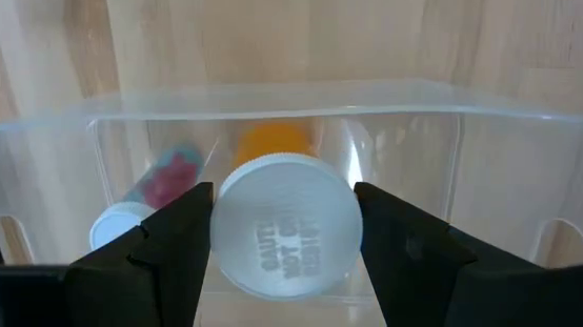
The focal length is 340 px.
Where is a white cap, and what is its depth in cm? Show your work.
Pixel: (286, 220)
Edges: (286, 154), (286, 300)
Size in pixels = 300 − 154 = 146 px
Real size ≈ 4.4 cm
Depth = focal length × real size / size in pixels = 340 × 4.4 / 146 = 10.2 cm
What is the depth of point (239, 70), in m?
0.15
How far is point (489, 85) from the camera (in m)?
0.14
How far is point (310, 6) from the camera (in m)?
0.14
